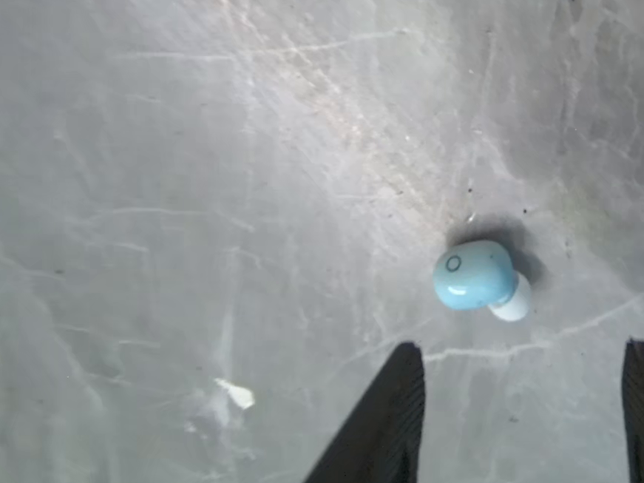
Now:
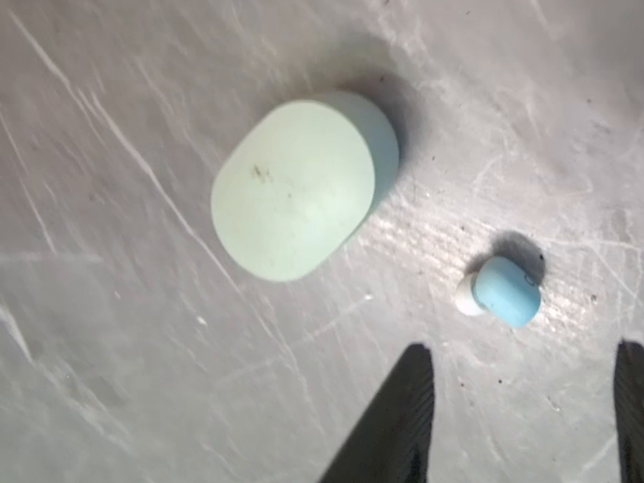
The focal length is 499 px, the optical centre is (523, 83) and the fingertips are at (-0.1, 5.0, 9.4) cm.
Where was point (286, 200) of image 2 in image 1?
out of view
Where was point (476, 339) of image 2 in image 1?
[515, 144]
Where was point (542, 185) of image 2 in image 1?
out of view
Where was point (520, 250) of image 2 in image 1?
[630, 60]
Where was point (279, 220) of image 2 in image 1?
out of view
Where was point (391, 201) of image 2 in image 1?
out of view
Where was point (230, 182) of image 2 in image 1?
out of view
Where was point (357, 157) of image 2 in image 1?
out of view
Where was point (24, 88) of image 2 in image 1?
out of view
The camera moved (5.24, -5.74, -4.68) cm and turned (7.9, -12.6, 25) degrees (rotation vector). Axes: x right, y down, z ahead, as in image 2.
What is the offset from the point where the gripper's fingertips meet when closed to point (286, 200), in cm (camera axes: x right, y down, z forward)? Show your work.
Same point in image 1: out of view, so can't triangulate
Depth by eye ≈ 14.2 cm
Right of the camera ≈ -6.7 cm
Down from the camera ≈ 3.1 cm
From the fingertips = (right, down, depth) - fingertips = (-6.7, 3.1, 14.2) - (-0.1, 5.0, 9.4) = (-6.6, -1.9, 4.8) cm
Between the fingers? no
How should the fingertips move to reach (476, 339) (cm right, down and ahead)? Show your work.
Same point in image 1: (515, 144)
Lens distortion: small
Corrected for the turn = (515, 144) rotated by (-7.9, 12.6, -25) degrees = (668, 189)
Shift in x = 668 - 476 = 192 px
Pixels from centre = 668 - 523 = 145 px
Depth = (focal length * move right - pixels from centre * move ahead) / shift = (499 * 5.24 - 145 * (-4.68)) / 192 = (2614.76 - (-678.6)) / 192 = 3293.36 / 192 = 17.2 cm
Right of the camera ≈ -1.6 cm
Down from the camera ≈ 8.3 cm
From the fingertips = (right, down, depth) - fingertips = (-1.6, 8.3, 17.2) - (-0.1, 5.0, 9.4) = (-1.5, 3.3, 7.8) cm
Between the fingers? no
